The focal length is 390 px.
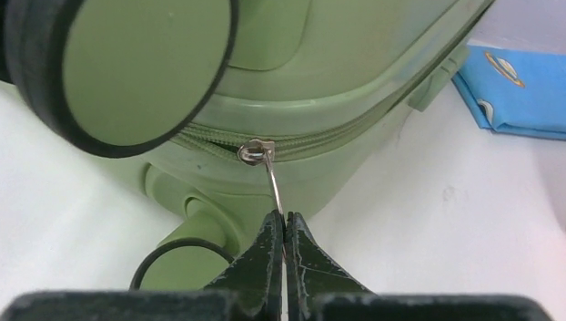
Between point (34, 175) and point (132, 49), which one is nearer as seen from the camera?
point (132, 49)

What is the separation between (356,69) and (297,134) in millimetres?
34

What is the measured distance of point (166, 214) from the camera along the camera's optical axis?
0.263 meters

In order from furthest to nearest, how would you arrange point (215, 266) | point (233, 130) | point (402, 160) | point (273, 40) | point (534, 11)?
point (534, 11)
point (402, 160)
point (215, 266)
point (233, 130)
point (273, 40)

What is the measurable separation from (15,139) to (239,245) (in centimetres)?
19.2

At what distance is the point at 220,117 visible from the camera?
0.151m

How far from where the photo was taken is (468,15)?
0.804ft

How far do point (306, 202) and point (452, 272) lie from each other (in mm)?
130

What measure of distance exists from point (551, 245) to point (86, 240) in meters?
0.338

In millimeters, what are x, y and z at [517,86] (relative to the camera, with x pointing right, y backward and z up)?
(257, -427, 81)

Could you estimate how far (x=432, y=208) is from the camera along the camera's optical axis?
12.06 inches

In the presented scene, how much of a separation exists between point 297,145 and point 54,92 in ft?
0.330

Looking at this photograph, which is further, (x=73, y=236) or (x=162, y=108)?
(x=73, y=236)

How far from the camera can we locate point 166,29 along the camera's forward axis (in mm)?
91

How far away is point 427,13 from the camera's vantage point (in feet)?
0.592

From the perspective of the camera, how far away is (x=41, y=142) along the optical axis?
0.943ft

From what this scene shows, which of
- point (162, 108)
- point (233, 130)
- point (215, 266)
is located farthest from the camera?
point (215, 266)

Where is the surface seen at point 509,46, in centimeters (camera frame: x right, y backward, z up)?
(30.8, -53.2, 15.5)

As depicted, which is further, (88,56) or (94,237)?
(94,237)

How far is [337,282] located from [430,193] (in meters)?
0.260

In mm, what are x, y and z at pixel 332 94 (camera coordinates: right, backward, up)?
(19, -153, 25)

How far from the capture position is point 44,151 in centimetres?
28.3

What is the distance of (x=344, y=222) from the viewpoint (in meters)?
0.283
